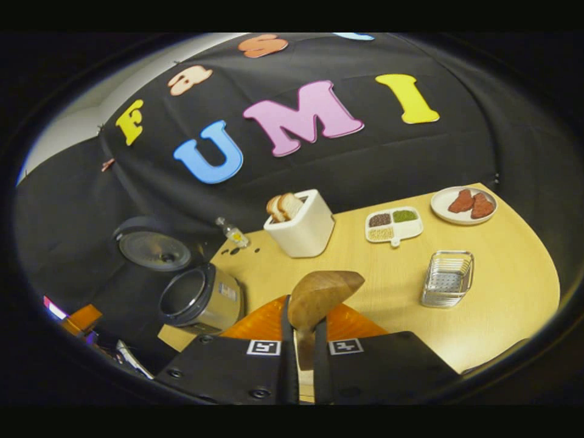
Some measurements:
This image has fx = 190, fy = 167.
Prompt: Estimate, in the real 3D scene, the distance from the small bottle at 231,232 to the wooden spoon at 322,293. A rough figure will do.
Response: 26 in

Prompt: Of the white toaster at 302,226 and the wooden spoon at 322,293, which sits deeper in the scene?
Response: the white toaster

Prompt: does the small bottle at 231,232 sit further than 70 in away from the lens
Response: no

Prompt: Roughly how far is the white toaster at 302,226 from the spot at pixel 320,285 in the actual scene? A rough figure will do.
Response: 15 in

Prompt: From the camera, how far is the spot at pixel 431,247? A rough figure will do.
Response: 13 in

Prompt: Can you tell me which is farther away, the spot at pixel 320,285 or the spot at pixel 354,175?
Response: the spot at pixel 354,175

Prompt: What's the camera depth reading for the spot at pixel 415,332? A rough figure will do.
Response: 7 in

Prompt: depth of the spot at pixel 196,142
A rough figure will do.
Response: 24 in

